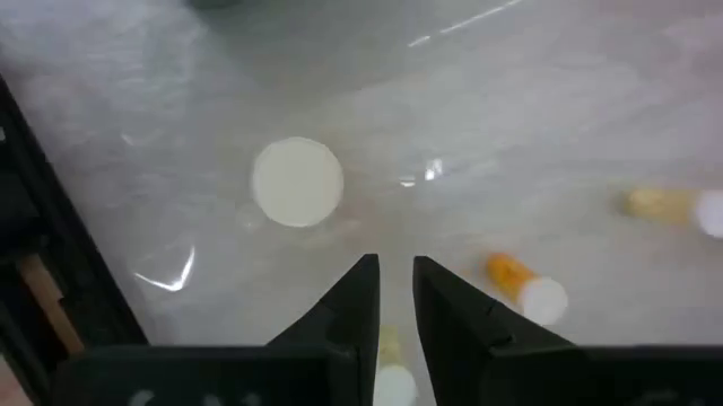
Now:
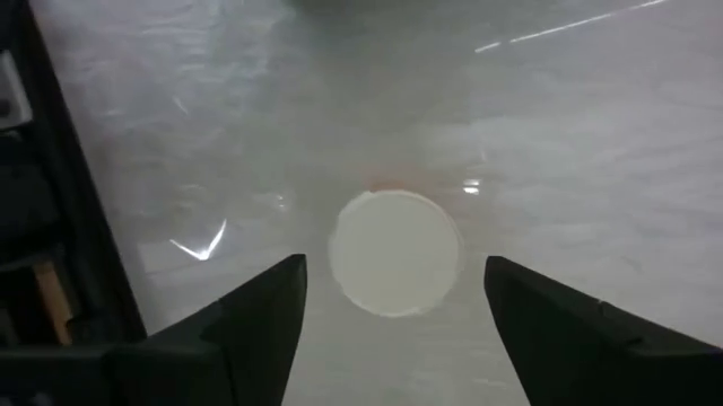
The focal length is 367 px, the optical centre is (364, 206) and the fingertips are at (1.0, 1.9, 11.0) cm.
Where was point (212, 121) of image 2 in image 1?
[153, 121]
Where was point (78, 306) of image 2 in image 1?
[67, 286]
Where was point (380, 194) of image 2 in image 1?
[281, 142]
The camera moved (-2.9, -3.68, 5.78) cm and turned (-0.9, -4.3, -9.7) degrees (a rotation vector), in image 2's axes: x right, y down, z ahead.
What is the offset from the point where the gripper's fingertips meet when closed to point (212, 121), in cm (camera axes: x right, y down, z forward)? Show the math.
Same point in image 1: (153, 121)
Lens distortion: small
Corrected for the turn = (153, 121) rotated by (0.9, 4.3, 9.7) degrees = (204, 87)
Shift in y = 87 - 121 = -34 px
Pixels from centre = 87 - 206 = -119 px
Depth = (focal length * move down - pixels from centre * move ahead) / shift = (367 * (-3.68) - (-119) * 5.78) / (-34) = (-1350.56 - (-687.82)) / (-34) = -662.74 / (-34) = 19.5 cm
Right of the camera = (x - centre x) * depth / focal length = (212 - 364) * 19.5 / 367 = -8.1 cm
Down from the camera = (y - centre y) * depth / focal length = (121 - 206) * 19.5 / 367 = -4.5 cm
From the fingertips = (right, down, depth) - fingertips = (-8.1, -4.5, 19.5) - (1.0, 1.9, 11.0) = (-9.1, -6.4, 8.5) cm
If I closed now, would that point be between the fingertips? no
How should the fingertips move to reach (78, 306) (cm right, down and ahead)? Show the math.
Same point in image 1: (67, 286)
Lens distortion: small
Corrected for the turn = (67, 286) rotated by (0.9, 4.3, 9.7) degrees = (103, 230)
Shift in y = 230 - 306 = -76 px
Pixels from centre = 230 - 206 = 24 px
Depth = (focal length * move down - pixels from centre * move ahead) / shift = (367 * (-3.68) - 24 * 5.78) / (-76) = (-1350.56 - 138.72) / (-76) = -1489.28 / (-76) = 19.6 cm
Right of the camera: about -15.5 cm
Down from the camera: about 5.4 cm
From the fingertips = (right, down, depth) - fingertips = (-15.5, 5.4, 19.6) - (1.0, 1.9, 11.0) = (-16.5, 3.5, 8.6) cm
If I closed now, would that point be between the fingertips? no
